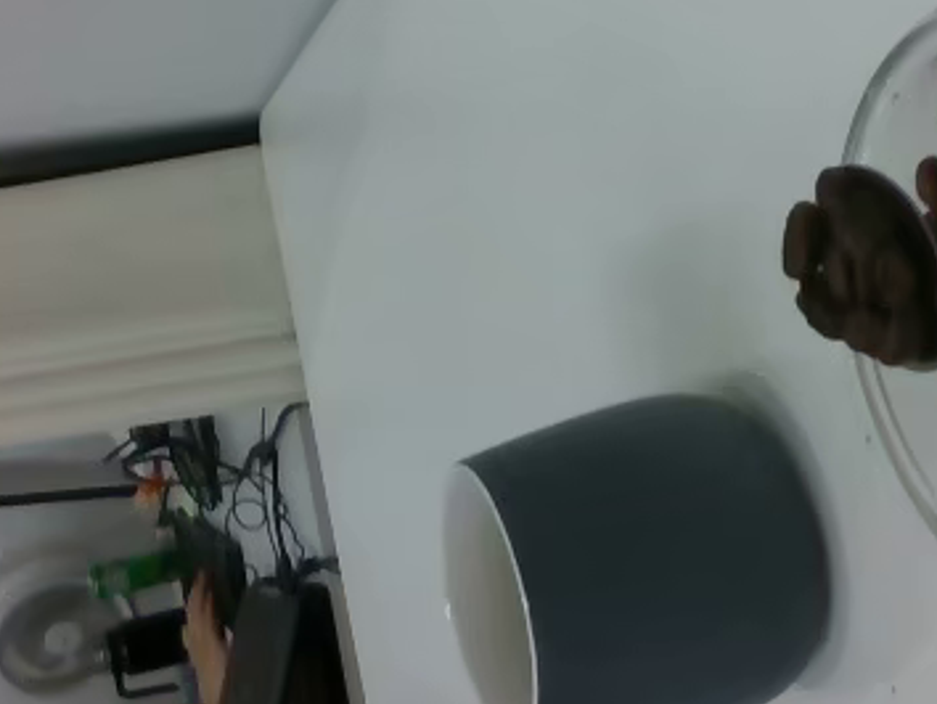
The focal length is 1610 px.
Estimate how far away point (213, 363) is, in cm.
106.7
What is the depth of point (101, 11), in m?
0.811
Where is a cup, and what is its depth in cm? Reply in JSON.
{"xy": [639, 562], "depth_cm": 41.5}
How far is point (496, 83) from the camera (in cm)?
63.4
